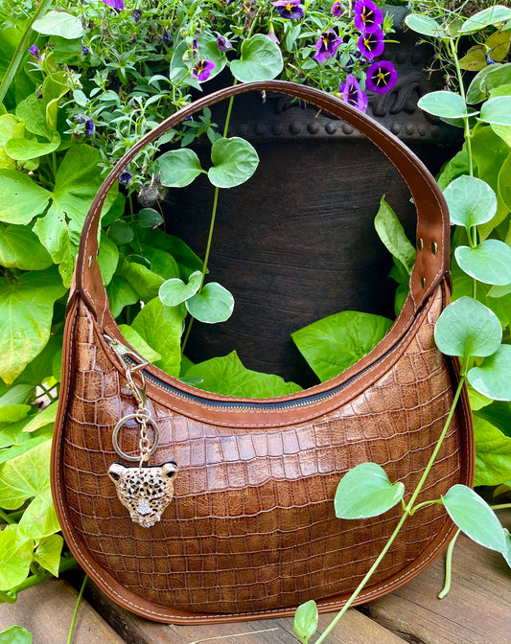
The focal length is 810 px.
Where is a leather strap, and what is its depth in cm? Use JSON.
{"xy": [339, 109], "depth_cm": 57.8}
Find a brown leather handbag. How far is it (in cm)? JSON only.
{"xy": [255, 461], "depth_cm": 54.3}
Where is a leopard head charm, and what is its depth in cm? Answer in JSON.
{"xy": [144, 490], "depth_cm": 52.1}
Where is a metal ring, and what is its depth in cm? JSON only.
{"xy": [138, 421], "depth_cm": 52.6}
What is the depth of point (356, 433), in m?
0.554
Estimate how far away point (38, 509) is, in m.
0.570
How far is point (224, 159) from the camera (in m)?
0.609
